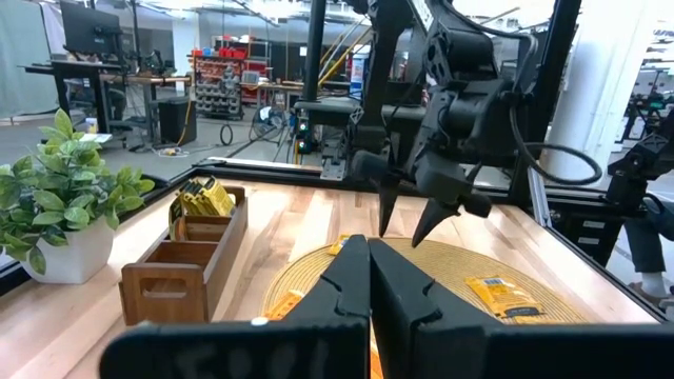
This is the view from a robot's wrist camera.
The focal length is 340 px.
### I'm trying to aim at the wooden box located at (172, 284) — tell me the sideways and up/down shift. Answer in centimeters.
To line the gripper up with the wooden box located at (172, 284), it should move 17.0 cm left and 13.6 cm down.

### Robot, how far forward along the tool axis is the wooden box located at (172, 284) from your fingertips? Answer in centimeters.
The approach depth from the fingertips to the wooden box located at (172, 284) is about 17.5 cm.

